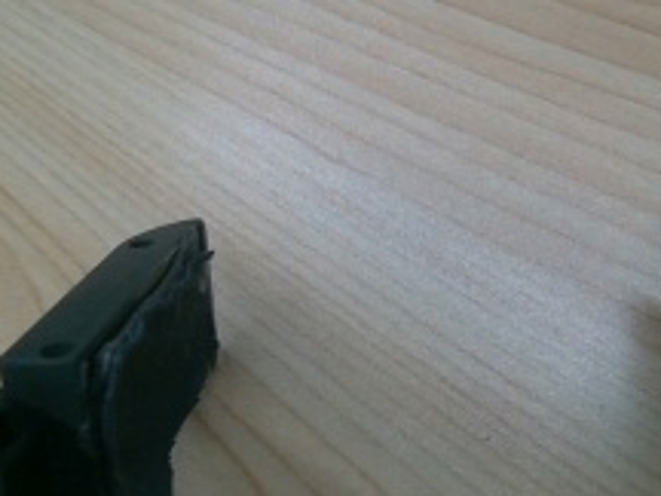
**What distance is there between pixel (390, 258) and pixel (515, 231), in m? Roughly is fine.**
0.02 metres

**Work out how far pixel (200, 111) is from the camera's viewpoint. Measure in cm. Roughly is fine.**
13 centimetres

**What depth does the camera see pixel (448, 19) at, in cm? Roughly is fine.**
14 centimetres

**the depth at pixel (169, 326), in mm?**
78 millimetres

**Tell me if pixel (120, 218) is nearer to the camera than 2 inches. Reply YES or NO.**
NO

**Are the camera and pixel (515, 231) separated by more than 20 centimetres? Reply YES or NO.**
NO

